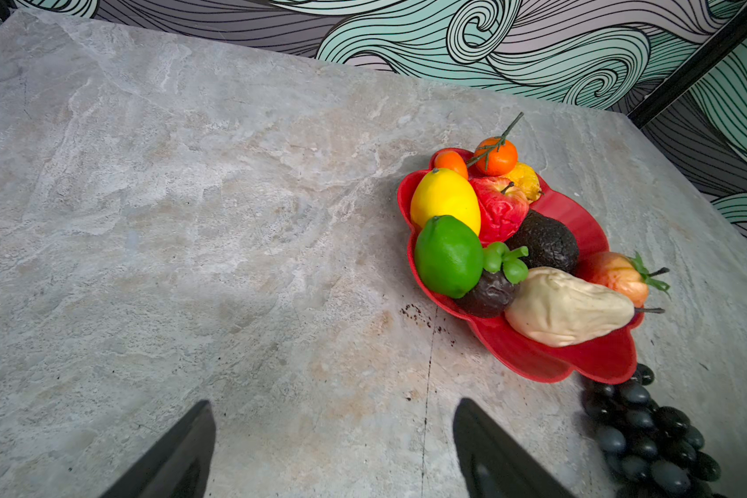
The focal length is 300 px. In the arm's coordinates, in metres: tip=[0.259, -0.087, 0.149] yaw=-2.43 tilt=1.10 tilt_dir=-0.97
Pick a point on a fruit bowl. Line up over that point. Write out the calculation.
Fruit bowl: at (559, 362)
Going straight down, the gripper lands at: (288, 443)
Error right in the picture ≈ 0.212 m
Error up in the picture ≈ 0.050 m
Picture right, in the arm's axes = (cos(yaw), sin(yaw)) = (cos(-2.43), sin(-2.43)) = (-0.757, -0.653)
Picture up, in the arm's axes = (-sin(yaw), cos(yaw)) = (0.653, -0.757)
Move = error right × picture right + error up × picture up = 0.212 × (-0.757, -0.653) + 0.050 × (0.653, -0.757) = (-0.128, -0.176) m
Target = tip + move = (0.259, -0.087) + (-0.128, -0.176) = (0.131, -0.263) m
Distance to move = √((-0.128)² + (-0.176)²) = 0.218 m
Already lined up (within 0.02 m)? 0.218 ≥ 0.02, so no
